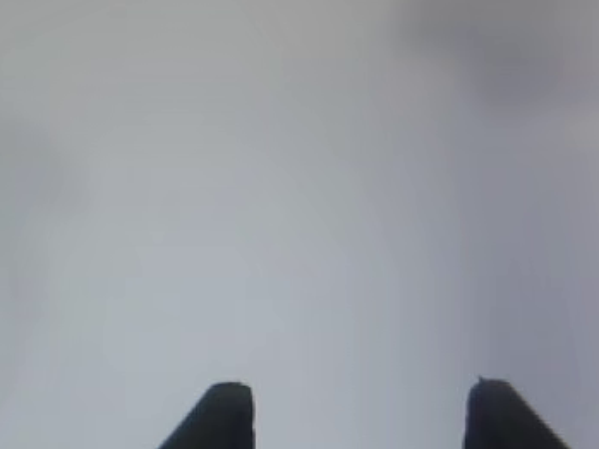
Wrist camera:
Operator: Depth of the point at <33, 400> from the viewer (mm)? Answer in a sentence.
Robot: Along the camera's viewing axis, the point at <33, 400> is 344mm out.
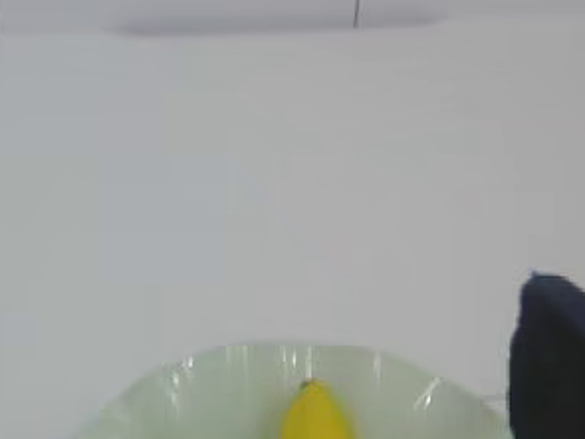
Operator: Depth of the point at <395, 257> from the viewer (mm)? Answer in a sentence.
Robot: Along the camera's viewing axis, the point at <395, 257> is 652mm out.
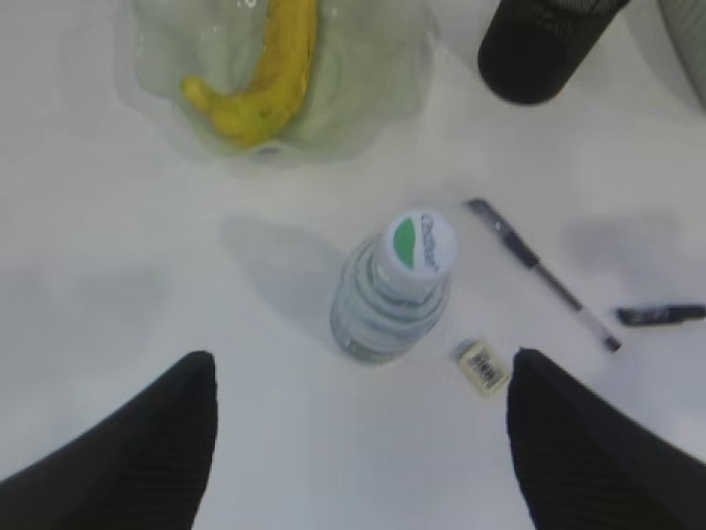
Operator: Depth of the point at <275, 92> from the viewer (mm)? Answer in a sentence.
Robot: Along the camera's viewing axis, the point at <275, 92> is 381mm out.
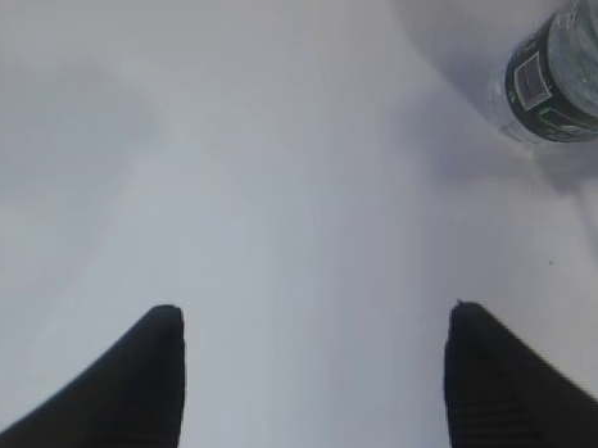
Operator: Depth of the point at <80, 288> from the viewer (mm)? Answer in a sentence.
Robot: Along the camera's viewing axis, the point at <80, 288> is 329mm out.
